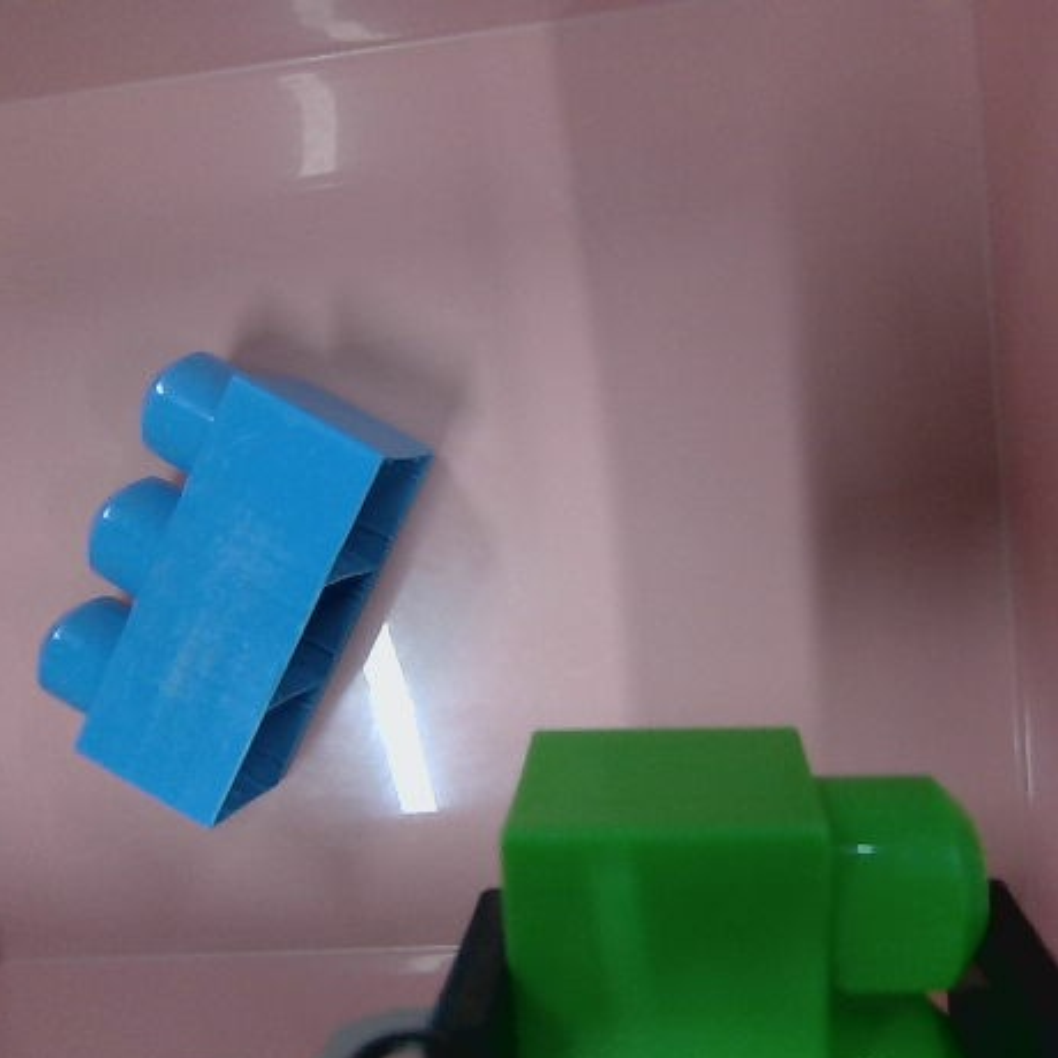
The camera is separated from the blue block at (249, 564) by 23cm.
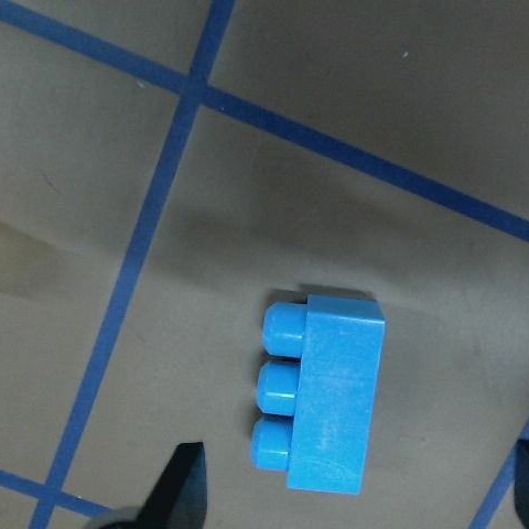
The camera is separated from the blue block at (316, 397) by 24cm.
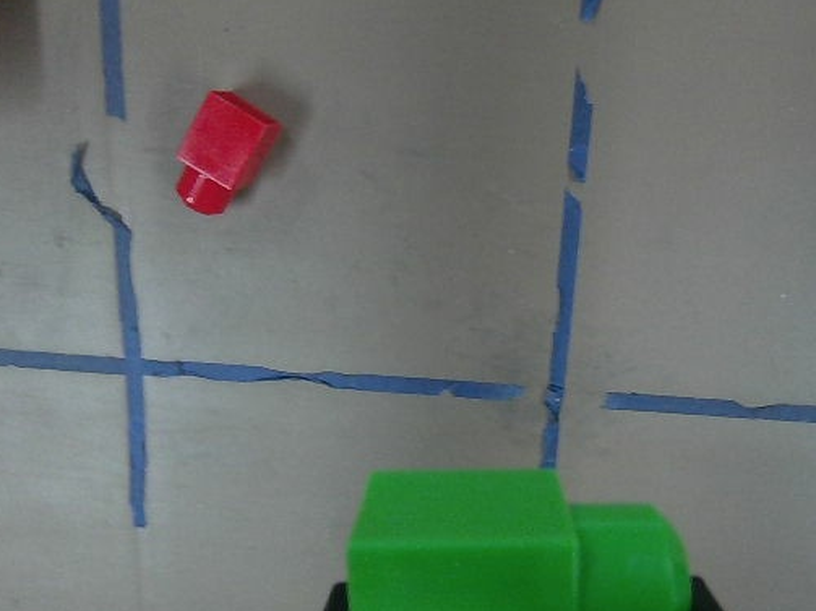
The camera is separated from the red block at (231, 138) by 36cm.
